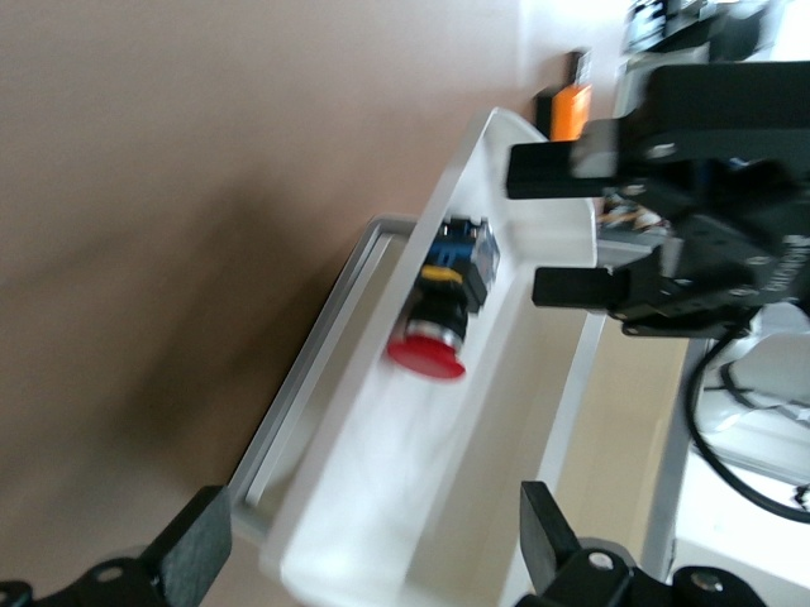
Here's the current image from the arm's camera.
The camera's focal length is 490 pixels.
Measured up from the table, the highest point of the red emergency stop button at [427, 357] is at 0.174 metres.
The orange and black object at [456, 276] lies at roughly 0.253 metres from the camera.
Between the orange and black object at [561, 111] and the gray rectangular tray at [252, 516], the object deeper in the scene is the orange and black object.
